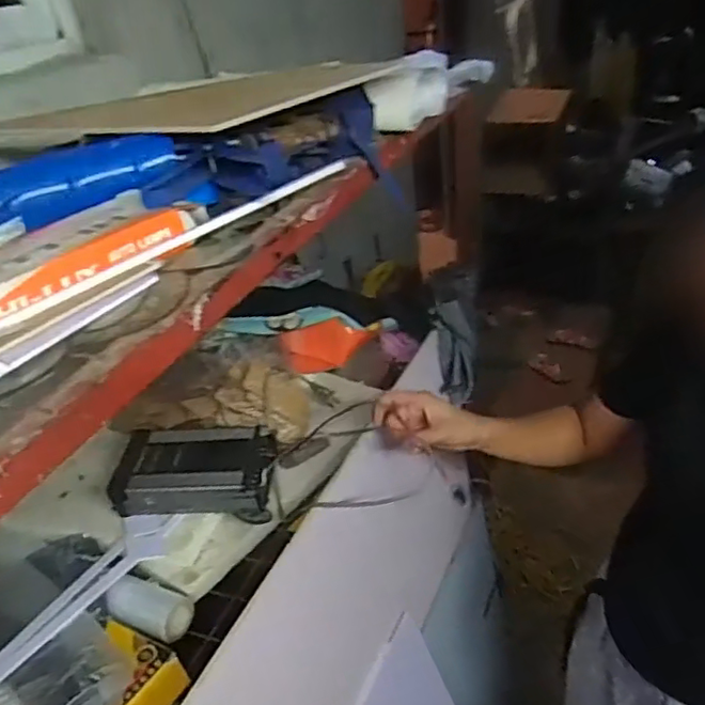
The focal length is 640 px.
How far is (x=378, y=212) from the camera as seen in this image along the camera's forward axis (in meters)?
1.978

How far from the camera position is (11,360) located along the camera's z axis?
15.84 inches

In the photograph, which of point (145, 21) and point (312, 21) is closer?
point (145, 21)

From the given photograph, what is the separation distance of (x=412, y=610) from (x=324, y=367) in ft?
1.343

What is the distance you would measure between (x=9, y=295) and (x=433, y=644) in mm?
1208

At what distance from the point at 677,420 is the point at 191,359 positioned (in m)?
0.628

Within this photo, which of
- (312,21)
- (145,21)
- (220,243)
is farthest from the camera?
(312,21)

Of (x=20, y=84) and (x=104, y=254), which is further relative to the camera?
(x=20, y=84)

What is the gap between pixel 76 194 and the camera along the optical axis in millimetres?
585

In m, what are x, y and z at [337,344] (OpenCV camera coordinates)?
(-0.021, -0.003, 1.003)

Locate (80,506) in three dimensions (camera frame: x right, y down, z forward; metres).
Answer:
(-0.340, 0.199, 0.805)

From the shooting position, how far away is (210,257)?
529 mm

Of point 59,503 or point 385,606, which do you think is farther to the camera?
point 385,606

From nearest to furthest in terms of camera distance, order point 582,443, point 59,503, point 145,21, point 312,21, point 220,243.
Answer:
point 220,243 < point 59,503 < point 582,443 < point 145,21 < point 312,21

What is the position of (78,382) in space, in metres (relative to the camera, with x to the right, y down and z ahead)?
(-0.163, 0.022, 0.398)

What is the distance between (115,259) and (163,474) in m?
0.334

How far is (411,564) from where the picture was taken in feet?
3.201

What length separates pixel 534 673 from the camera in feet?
4.712

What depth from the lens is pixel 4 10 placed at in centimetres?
100.5

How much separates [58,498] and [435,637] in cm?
89.4

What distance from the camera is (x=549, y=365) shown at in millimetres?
2627

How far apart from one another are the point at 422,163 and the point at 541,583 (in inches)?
58.37

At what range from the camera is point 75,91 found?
1.024m
